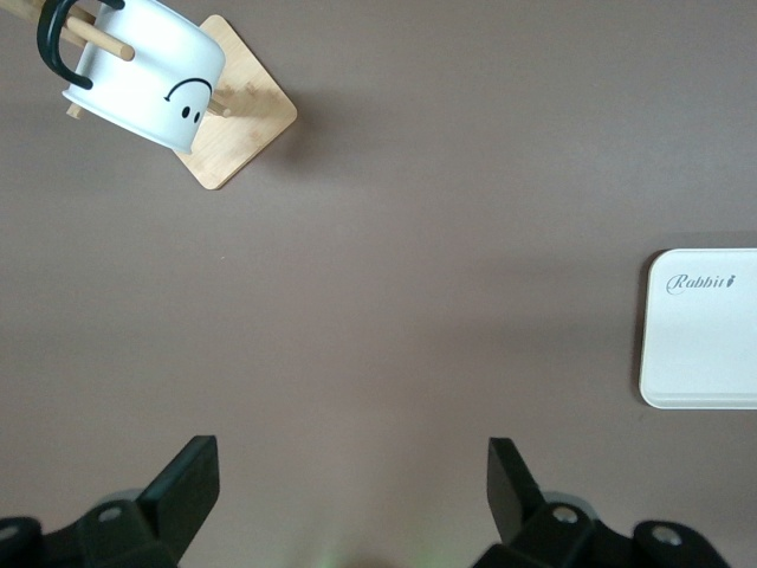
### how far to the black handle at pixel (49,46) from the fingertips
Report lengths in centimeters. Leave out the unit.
31.9

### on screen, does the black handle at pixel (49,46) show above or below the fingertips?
above

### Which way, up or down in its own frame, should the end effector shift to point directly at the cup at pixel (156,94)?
up

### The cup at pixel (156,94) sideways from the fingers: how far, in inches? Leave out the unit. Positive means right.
-5.9

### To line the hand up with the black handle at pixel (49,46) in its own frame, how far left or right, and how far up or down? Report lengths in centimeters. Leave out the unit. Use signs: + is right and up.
-20.1, 20.4

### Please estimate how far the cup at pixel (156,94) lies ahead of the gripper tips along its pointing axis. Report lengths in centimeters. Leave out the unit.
17.6

